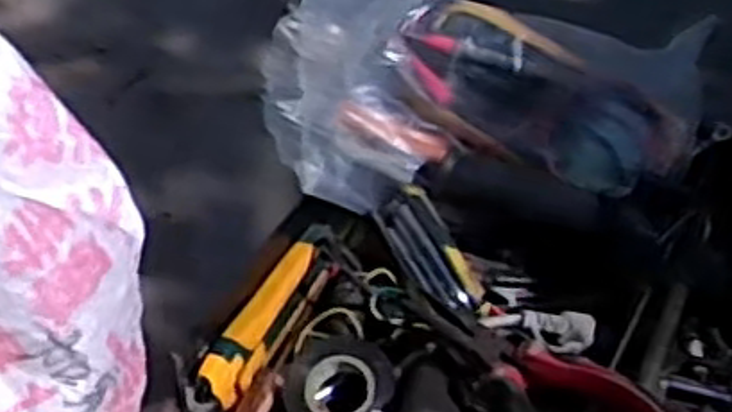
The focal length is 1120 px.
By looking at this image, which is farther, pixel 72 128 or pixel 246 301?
pixel 246 301

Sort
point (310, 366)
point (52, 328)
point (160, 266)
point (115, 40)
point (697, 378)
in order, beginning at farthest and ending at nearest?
point (115, 40) > point (160, 266) > point (697, 378) > point (310, 366) > point (52, 328)

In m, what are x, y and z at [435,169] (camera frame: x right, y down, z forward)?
(0.043, -0.023, 0.700)

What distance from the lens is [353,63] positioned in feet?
2.37

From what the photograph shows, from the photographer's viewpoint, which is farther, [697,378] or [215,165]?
[215,165]

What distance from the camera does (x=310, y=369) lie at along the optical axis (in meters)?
0.64

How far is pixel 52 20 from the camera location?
2269mm

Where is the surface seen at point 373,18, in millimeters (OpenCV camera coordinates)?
(5, -120, 715)

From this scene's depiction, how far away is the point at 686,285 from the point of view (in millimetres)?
710

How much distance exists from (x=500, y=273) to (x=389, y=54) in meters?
0.15

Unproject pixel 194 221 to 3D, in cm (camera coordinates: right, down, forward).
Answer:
(-26.7, 2.4, 172.8)

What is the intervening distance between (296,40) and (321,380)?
0.22m

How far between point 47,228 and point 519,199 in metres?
0.33

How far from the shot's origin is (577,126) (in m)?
0.71

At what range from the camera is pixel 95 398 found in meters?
0.56

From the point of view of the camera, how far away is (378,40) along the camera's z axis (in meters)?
0.72

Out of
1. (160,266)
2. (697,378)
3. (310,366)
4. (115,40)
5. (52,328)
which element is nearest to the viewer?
(52,328)

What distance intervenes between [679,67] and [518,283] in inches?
6.42

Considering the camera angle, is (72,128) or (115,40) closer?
(72,128)

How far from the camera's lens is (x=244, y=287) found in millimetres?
638

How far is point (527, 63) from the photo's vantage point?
707mm

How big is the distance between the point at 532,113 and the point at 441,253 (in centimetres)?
12.5

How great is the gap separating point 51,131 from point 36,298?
0.09 metres
